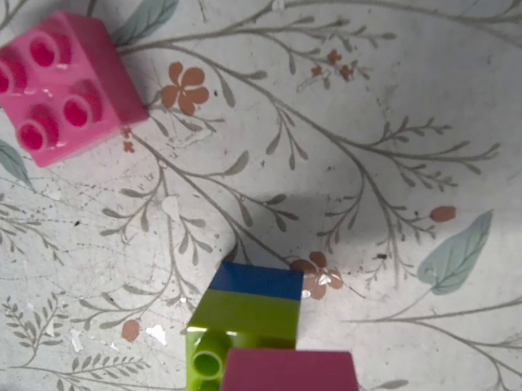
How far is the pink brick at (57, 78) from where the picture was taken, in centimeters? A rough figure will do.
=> About 11 cm
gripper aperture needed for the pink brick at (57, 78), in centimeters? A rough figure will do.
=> About 4 cm
